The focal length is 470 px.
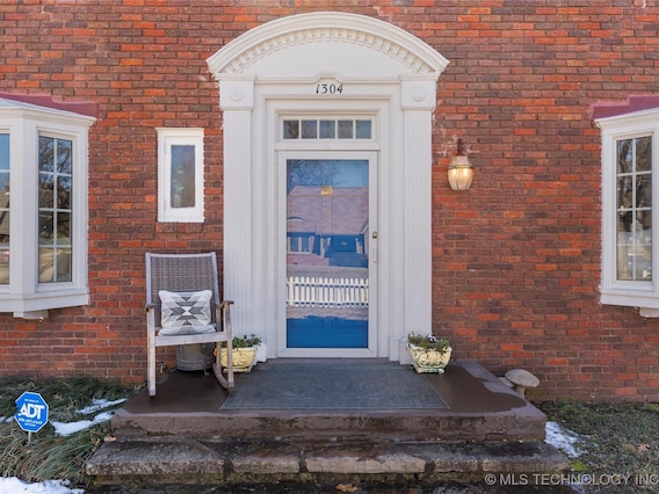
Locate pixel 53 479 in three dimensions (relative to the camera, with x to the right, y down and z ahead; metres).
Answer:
(-1.78, 1.50, 2.99)

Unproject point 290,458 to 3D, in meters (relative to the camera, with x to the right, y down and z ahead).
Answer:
(-0.25, 1.37, 3.01)

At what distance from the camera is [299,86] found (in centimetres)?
455

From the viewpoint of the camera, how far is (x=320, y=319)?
4753 millimetres

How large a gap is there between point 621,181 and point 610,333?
1477 millimetres

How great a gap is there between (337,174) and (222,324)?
1859 mm

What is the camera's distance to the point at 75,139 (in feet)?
14.7

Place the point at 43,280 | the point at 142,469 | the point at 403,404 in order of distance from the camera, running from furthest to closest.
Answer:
the point at 43,280, the point at 403,404, the point at 142,469

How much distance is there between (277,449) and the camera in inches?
123

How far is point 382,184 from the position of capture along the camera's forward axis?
15.3 feet

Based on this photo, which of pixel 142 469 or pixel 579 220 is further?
pixel 579 220

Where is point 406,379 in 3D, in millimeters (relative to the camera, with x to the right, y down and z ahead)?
(676, 1165, 4083)

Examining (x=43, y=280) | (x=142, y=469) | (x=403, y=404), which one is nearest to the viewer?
(x=142, y=469)

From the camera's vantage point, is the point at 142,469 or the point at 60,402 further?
the point at 60,402

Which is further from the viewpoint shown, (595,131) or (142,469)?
(595,131)

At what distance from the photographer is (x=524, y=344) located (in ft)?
14.9

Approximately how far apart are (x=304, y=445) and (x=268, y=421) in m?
0.30

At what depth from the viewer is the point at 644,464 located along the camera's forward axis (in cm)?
325

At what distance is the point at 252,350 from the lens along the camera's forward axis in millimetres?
4213

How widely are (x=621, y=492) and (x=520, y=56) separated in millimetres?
3758

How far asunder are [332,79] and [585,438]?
3810 millimetres

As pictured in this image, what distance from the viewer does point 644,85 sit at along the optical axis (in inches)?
178

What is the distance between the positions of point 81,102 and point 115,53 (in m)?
0.57
